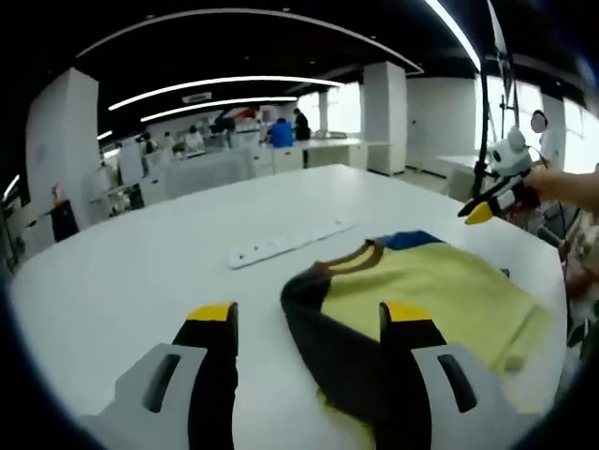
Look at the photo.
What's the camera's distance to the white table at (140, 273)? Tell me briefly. Looking through the camera, the white table at (140, 273) is about 30.0 centimeters away.
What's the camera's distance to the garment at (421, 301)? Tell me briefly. Looking through the camera, the garment at (421, 301) is about 23.4 centimeters away.
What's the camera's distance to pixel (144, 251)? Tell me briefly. Looking through the camera, pixel (144, 251) is about 37.2 centimeters away.
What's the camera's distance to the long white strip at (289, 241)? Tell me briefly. Looking through the camera, the long white strip at (289, 241) is about 40.4 centimeters away.
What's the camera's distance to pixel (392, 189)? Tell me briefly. Looking through the camera, pixel (392, 189) is about 67.0 centimeters away.
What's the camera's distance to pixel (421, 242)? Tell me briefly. Looking through the camera, pixel (421, 242) is about 32.9 centimeters away.
